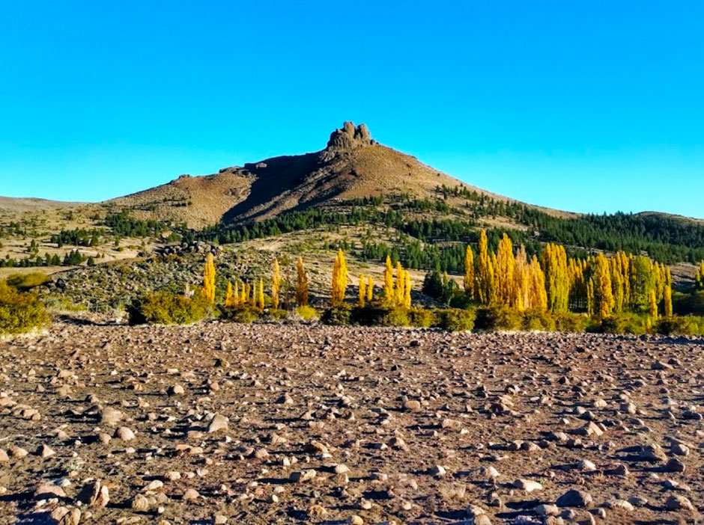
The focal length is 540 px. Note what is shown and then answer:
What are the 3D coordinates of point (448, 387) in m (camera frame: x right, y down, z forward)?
(1.63, 2.10, 9.10)

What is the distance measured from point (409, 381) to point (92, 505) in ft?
20.6

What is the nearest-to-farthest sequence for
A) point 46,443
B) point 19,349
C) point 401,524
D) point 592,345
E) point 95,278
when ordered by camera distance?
point 401,524 → point 46,443 → point 19,349 → point 592,345 → point 95,278

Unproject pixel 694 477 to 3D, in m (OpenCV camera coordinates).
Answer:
(3.05, 1.92, 4.82)

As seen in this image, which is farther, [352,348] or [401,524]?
[352,348]

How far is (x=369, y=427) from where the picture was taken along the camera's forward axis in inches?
254

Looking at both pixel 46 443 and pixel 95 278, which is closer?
pixel 46 443

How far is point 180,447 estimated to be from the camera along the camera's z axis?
17.8ft

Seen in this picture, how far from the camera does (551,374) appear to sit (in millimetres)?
10773

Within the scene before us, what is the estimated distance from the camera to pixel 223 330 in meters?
20.8

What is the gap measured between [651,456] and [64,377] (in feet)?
29.5

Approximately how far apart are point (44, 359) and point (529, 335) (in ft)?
60.9

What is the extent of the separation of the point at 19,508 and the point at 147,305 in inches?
772

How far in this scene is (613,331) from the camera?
29.0 metres

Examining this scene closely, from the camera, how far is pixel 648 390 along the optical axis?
898 centimetres

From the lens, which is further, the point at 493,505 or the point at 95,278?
the point at 95,278

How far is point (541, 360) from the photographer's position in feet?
42.2

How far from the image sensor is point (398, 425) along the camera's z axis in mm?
6547

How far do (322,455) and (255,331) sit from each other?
1554cm

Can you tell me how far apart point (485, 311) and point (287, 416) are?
2190 cm

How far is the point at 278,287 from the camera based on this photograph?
50.8 metres

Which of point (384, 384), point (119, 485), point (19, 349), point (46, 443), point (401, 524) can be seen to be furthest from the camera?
point (19, 349)

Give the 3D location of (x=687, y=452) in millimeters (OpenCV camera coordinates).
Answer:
(3397, 1920, 5473)
